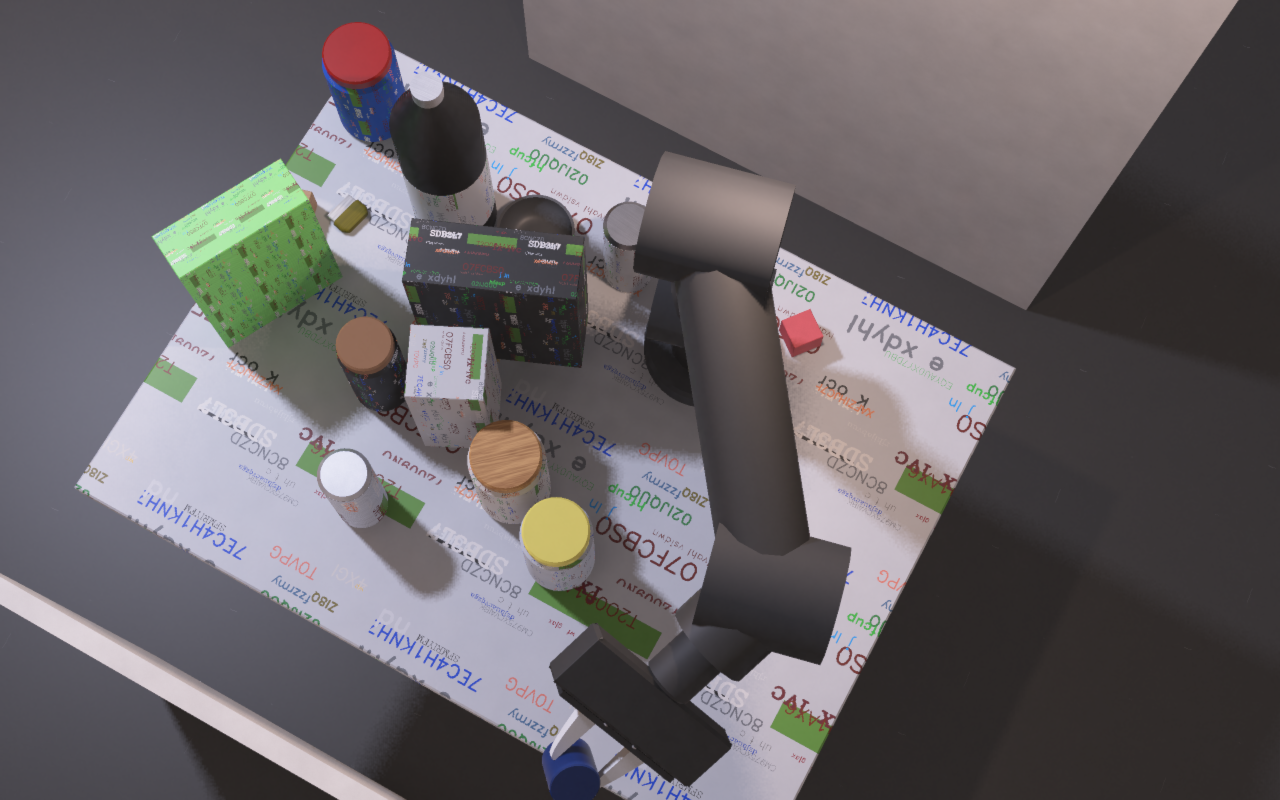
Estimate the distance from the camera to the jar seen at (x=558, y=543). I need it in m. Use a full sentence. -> From the lens, the jar seen at (x=558, y=543) is about 1.68 meters away.
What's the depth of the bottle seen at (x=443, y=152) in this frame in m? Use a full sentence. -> The depth of the bottle seen at (x=443, y=152) is 1.68 meters.
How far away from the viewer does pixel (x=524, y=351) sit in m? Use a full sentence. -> By my estimate, pixel (x=524, y=351) is 1.84 meters from the camera.
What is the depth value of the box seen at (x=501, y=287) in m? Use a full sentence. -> Relative to the camera, the box seen at (x=501, y=287) sits at a depth of 1.66 meters.
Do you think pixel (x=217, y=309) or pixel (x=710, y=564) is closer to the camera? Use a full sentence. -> In this photo, of pixel (x=217, y=309) and pixel (x=710, y=564), the one closer to the camera is pixel (x=710, y=564).
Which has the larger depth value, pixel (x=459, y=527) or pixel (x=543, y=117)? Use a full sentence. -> Of pixel (x=459, y=527) and pixel (x=543, y=117), the more distant from the viewpoint is pixel (x=543, y=117).
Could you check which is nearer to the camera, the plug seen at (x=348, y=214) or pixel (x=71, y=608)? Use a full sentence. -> Between the plug seen at (x=348, y=214) and pixel (x=71, y=608), the one that comes first in depth is the plug seen at (x=348, y=214).
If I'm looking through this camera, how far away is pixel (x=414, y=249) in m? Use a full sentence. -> Pixel (x=414, y=249) is at a depth of 1.67 meters.
